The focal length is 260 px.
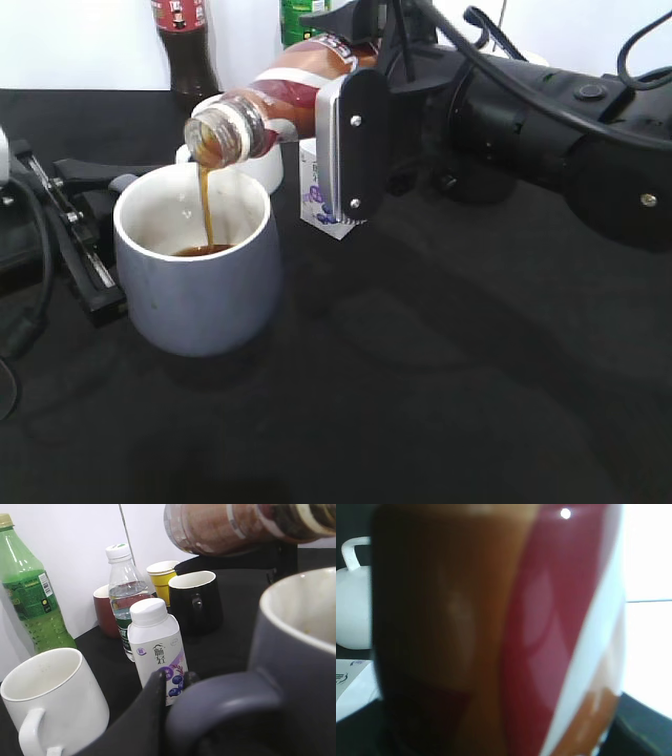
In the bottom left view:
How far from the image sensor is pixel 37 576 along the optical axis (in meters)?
0.357

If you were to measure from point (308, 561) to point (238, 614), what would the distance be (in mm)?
286

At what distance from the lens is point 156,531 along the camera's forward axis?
630 millimetres

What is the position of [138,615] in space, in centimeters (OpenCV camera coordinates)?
(-3.0, -0.6, 25.9)

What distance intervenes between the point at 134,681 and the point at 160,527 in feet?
1.427

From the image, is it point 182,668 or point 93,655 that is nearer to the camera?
point 182,668

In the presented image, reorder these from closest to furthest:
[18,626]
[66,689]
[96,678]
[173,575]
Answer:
[66,689], [96,678], [18,626], [173,575]

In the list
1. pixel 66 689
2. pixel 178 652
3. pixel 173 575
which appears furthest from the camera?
pixel 173 575

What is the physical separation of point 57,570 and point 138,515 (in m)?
0.232

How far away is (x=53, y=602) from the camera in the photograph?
14.98 inches

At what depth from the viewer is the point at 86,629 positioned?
503 millimetres

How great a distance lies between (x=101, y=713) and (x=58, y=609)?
196mm

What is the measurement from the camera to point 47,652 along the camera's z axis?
28.4 centimetres

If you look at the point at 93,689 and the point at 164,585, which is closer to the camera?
the point at 93,689

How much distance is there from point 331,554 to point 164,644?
55.3 cm

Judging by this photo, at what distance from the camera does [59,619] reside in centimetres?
39.2

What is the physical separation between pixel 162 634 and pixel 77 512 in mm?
332

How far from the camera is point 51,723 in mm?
225

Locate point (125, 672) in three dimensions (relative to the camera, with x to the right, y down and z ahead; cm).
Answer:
(-5.9, 7.0, 35.7)

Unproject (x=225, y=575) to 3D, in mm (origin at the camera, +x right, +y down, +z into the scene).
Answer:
(139, -112, 626)

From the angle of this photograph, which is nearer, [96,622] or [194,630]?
[194,630]

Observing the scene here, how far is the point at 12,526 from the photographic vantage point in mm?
344

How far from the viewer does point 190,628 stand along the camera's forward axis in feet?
1.335
